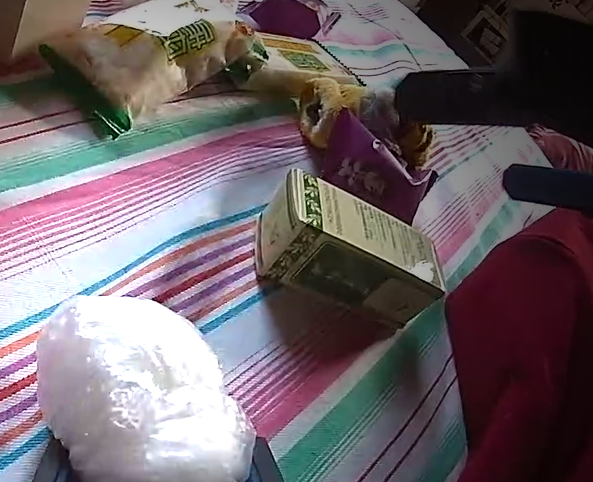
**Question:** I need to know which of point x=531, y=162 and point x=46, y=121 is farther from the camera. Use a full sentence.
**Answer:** Of point x=531, y=162 and point x=46, y=121, the camera is farther from point x=531, y=162.

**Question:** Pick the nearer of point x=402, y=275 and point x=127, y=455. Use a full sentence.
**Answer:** Checking point x=402, y=275 against point x=127, y=455, the one with less depth is point x=127, y=455.

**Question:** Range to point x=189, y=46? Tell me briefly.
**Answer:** Point x=189, y=46 sits 22.0 centimeters from the camera.

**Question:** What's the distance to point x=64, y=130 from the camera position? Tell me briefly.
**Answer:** Judging by eye, point x=64, y=130 is 18.1 centimeters from the camera.

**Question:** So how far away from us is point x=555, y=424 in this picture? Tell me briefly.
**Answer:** The z-distance from the camera to point x=555, y=424 is 18.6 centimeters.

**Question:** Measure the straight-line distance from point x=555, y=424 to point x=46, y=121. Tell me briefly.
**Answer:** The distance from point x=555, y=424 to point x=46, y=121 is 24.1 centimeters.

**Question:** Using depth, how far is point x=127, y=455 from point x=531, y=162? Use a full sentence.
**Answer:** The segment joining point x=127, y=455 and point x=531, y=162 has a length of 60.4 centimeters.

